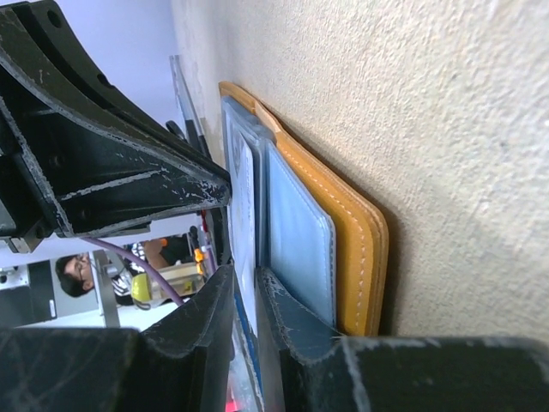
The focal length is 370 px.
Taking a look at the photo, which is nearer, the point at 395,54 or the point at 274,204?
the point at 395,54

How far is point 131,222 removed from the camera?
180mm

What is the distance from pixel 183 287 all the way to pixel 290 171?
2.609ft

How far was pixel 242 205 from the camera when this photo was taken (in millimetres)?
157

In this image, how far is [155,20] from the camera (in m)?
0.565

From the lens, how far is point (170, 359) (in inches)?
1.59

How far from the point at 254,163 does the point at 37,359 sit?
108 millimetres

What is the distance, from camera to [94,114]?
0.152 meters

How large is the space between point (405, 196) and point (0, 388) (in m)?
0.062

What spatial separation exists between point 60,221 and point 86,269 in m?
1.135

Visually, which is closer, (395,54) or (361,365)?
(361,365)

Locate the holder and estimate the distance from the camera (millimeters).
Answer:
[357, 233], 75 millimeters

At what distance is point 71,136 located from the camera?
0.525ft

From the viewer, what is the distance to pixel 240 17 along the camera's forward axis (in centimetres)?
15.7

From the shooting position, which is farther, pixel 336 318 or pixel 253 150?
pixel 253 150

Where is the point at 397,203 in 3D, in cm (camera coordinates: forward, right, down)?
(7.1, 2.3, 0.0)

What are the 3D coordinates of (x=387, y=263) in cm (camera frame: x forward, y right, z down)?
(7.5, 2.2, 1.1)

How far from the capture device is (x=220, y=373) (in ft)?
0.285
